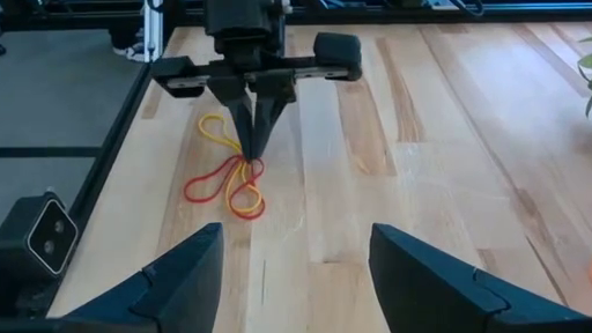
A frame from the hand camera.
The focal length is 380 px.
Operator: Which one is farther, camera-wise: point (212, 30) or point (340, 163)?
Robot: Point (340, 163)
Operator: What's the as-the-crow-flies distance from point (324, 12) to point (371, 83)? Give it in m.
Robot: 0.177 m
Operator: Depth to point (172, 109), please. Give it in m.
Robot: 0.423 m
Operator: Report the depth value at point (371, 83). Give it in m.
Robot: 0.471 m
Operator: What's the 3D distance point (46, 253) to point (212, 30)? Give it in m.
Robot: 0.200 m
